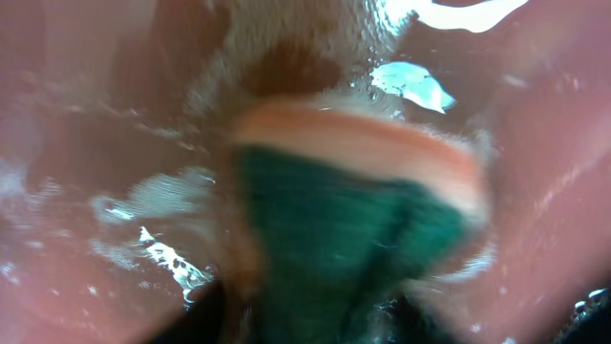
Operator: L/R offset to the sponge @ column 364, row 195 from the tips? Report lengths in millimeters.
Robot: 15 millimeters right.
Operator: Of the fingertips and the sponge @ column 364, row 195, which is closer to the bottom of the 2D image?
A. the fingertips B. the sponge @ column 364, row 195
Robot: A
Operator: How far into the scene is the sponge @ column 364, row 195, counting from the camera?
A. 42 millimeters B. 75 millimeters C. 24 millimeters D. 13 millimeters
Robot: B
